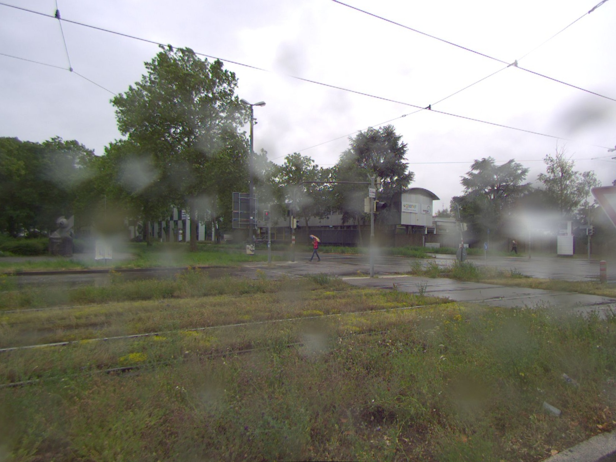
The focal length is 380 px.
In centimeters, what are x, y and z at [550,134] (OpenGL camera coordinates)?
(305, 116, -464)

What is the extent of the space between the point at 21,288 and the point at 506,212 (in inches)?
3124

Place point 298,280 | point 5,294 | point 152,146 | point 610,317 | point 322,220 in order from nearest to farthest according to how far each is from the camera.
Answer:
point 610,317
point 5,294
point 298,280
point 152,146
point 322,220

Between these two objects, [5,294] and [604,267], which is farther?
[604,267]

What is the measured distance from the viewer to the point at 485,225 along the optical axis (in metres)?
44.9

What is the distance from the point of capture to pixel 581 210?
4.51 meters

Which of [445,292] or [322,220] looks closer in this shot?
[445,292]

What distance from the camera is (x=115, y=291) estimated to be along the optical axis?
9.06 meters

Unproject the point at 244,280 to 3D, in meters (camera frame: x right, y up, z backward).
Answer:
(-1.78, -1.34, -10.76)

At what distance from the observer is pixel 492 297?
29.4ft

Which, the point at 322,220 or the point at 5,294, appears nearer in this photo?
the point at 5,294

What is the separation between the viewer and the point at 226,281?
10625mm

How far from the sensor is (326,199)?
57.4m

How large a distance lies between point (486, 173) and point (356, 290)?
72.8 metres

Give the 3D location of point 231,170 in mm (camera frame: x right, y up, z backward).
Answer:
(-6632, 5086, -33431)

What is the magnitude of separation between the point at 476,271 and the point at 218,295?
1069 centimetres

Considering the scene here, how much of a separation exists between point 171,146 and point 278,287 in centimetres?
2676

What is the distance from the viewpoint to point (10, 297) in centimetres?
810

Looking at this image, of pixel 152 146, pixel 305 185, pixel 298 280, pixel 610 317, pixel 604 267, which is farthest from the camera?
pixel 305 185

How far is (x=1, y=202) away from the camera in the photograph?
149 ft

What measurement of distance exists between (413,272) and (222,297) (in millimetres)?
8819

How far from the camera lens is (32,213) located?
47.8m

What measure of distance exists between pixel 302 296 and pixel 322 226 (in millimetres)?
63391
